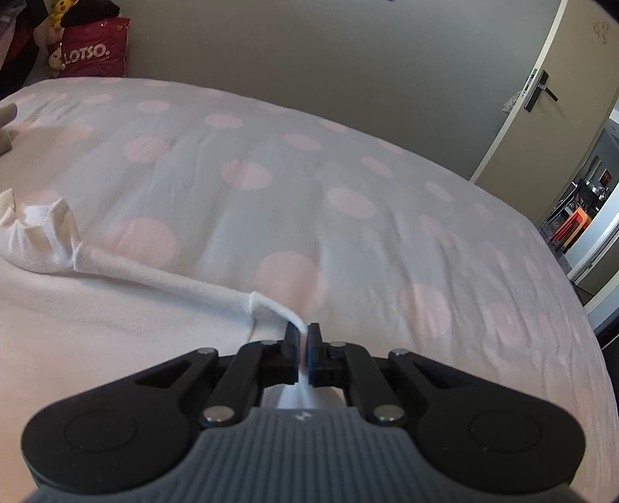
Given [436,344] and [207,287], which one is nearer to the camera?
[207,287]

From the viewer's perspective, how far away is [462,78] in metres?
1.030

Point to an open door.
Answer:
(542, 101)

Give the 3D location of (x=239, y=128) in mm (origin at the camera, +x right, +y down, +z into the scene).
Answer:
(-115, -232, 462)

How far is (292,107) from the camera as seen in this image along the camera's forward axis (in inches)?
49.05

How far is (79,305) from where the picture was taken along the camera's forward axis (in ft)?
0.582

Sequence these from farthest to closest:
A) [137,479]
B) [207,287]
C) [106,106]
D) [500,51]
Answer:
[500,51], [106,106], [207,287], [137,479]

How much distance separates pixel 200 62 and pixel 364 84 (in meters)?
0.796

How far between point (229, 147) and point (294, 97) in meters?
1.009

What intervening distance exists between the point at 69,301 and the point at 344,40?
137.2 centimetres

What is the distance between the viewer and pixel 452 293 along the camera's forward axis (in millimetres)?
332

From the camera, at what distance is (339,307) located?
0.870 feet

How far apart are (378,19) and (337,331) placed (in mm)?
1360

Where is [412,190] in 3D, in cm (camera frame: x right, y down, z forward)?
(19.9, -12.9, 50.3)

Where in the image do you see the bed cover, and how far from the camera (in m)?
(348,201), 0.400 m

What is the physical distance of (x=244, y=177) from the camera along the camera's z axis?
1.187 feet

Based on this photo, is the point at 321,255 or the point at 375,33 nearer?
the point at 321,255

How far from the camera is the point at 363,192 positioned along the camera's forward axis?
1.421 feet

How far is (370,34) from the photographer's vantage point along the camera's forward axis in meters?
0.982
